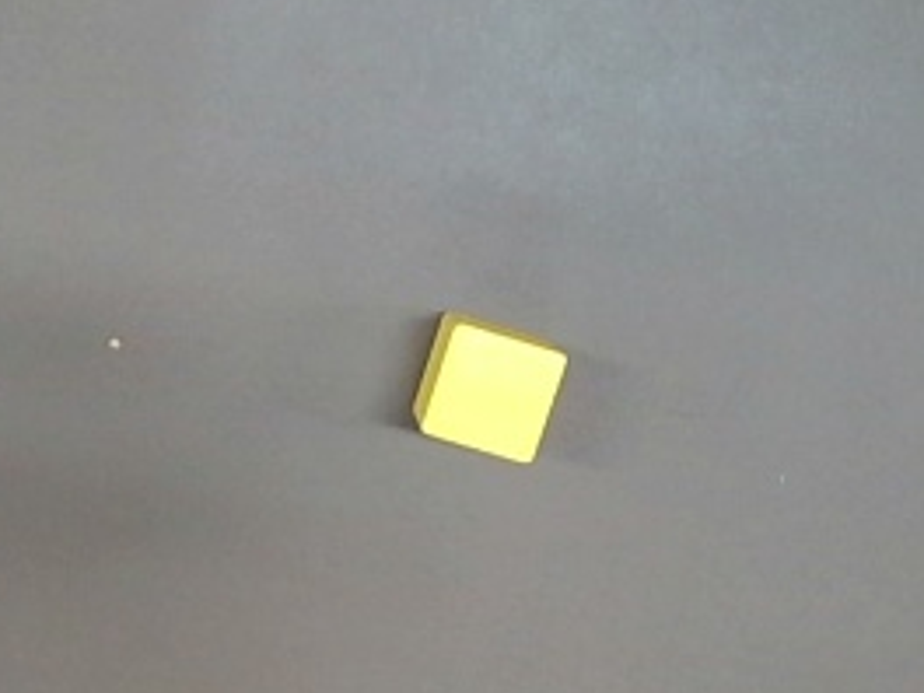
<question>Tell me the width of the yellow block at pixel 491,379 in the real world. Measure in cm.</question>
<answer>Around 5.3 cm.</answer>
